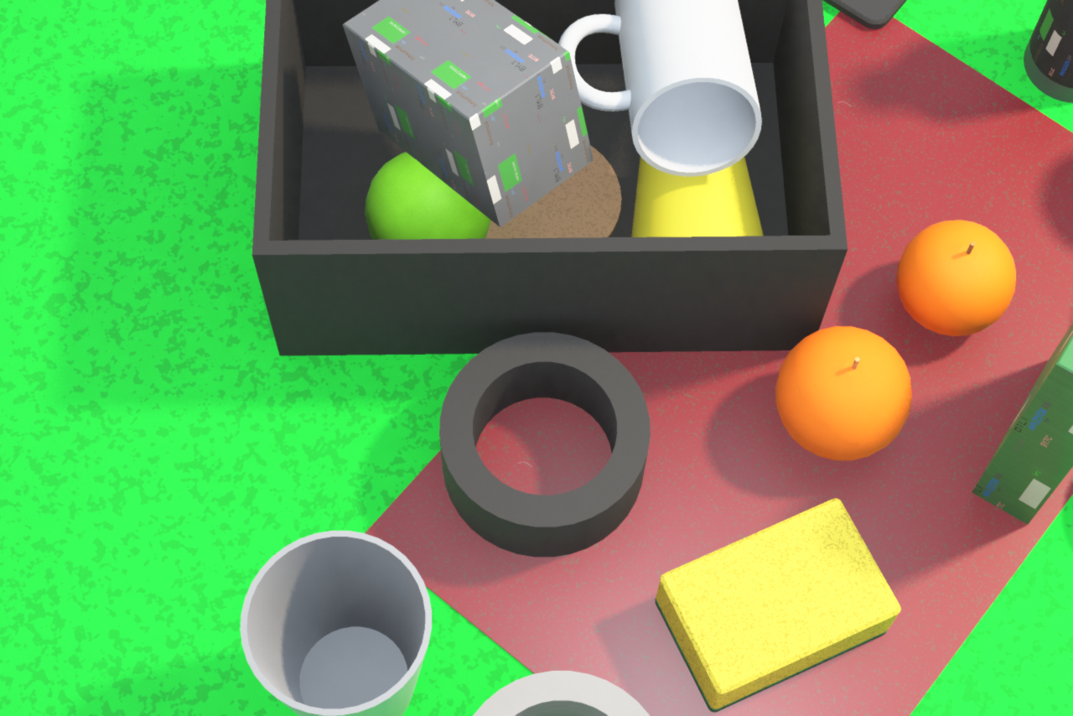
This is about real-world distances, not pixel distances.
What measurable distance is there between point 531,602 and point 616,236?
0.738ft

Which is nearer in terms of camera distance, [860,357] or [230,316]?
[860,357]

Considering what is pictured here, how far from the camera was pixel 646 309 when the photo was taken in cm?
96.9

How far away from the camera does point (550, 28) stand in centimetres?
106.1

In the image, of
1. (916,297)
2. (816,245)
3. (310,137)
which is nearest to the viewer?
(816,245)

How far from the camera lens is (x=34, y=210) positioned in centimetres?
105.2

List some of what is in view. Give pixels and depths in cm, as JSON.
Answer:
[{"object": "box", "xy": [473, 98], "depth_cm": 89.3}, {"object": "cup", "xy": [338, 625], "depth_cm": 94.0}]

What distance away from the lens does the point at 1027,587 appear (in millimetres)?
963

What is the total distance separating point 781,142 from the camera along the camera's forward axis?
1067mm

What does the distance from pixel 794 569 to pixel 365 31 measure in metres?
0.356

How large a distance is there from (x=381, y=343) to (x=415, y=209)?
0.260 feet

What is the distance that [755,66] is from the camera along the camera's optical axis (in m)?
1.096

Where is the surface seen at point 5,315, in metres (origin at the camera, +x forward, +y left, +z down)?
(1.023, 0.301, -0.024)

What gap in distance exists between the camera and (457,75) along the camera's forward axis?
35.68 inches

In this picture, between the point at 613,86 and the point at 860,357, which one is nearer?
the point at 860,357

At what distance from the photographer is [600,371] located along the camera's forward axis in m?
0.959

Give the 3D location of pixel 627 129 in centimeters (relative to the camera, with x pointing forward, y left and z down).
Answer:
(107.6, -5.4, -13.6)

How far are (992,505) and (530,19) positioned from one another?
382 millimetres
